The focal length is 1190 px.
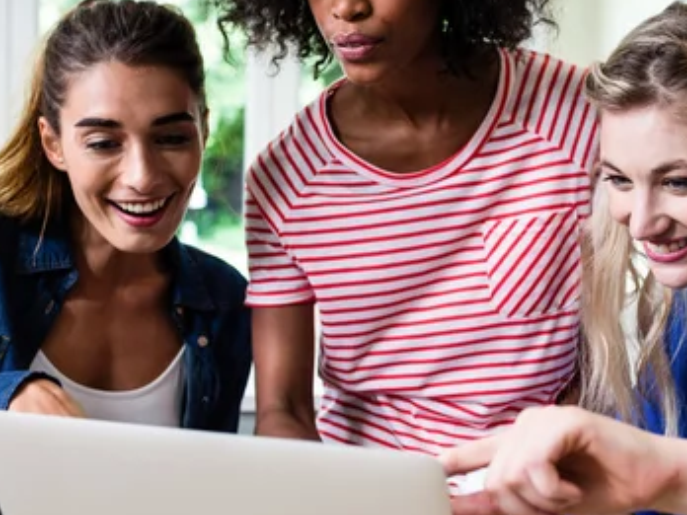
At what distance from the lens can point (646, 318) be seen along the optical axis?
4.32ft

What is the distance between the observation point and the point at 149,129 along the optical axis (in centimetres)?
148

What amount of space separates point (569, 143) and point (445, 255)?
21cm

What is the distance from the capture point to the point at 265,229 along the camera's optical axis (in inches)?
60.7

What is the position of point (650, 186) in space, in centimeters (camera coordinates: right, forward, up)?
(30, 115, 7)

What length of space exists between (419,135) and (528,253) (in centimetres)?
21

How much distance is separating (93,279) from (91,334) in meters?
0.08

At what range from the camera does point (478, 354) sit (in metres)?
1.48

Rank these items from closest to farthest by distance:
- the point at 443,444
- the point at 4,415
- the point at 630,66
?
the point at 4,415, the point at 630,66, the point at 443,444

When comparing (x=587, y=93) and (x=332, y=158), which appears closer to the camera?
(x=587, y=93)

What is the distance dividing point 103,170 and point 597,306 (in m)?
0.62

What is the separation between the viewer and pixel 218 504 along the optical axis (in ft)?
2.53

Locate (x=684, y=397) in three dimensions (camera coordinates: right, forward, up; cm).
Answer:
(37, 127, -15)

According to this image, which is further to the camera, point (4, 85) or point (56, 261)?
point (4, 85)

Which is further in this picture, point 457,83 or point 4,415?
point 457,83

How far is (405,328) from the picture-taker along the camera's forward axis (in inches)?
58.9

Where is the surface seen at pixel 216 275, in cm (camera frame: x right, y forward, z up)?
(-18, 168, -2)

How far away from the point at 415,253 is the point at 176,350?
38 centimetres

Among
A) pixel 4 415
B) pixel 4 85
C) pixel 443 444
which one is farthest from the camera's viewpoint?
pixel 4 85

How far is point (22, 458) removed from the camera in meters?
0.84

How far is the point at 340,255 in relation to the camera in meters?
1.49

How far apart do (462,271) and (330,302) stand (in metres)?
0.17

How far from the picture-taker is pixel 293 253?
1518 mm
